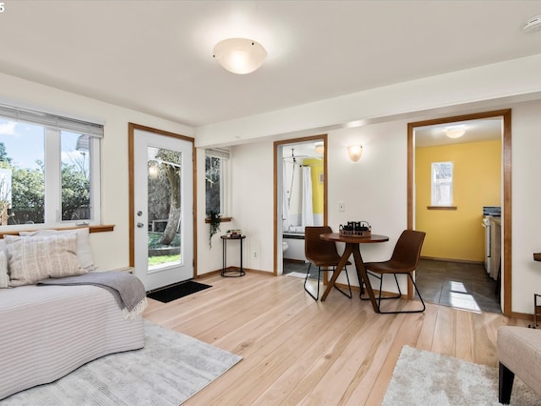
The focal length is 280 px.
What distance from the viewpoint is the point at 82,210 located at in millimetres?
3146

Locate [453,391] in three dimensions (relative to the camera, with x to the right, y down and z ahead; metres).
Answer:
(1.13, 1.16, 1.78)

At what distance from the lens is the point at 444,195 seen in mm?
5742

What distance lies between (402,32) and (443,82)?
93 cm

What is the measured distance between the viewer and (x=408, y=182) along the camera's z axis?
11.4 ft

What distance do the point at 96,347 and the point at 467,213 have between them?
617cm

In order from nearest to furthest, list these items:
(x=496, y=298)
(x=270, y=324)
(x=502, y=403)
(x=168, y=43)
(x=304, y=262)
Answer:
(x=502, y=403) → (x=168, y=43) → (x=270, y=324) → (x=496, y=298) → (x=304, y=262)

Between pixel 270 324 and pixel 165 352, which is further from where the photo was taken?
pixel 270 324

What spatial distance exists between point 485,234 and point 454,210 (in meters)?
0.66

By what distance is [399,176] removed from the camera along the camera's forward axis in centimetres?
354

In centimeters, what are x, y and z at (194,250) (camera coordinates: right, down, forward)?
(-117, 72, 434)

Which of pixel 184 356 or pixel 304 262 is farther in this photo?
pixel 304 262

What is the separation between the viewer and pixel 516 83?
2360 millimetres

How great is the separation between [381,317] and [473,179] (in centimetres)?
404

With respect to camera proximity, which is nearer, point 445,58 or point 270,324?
point 445,58

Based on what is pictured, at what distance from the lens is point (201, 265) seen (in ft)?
14.6

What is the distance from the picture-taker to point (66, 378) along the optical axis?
6.16ft

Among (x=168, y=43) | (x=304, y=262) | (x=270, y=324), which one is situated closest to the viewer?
(x=168, y=43)

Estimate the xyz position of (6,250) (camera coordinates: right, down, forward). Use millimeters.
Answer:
(-2116, 376, 2240)

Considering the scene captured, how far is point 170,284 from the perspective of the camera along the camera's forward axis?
399cm

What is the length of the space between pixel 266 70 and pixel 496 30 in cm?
167

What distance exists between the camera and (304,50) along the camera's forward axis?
219 cm

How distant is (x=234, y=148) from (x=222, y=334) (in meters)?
3.32
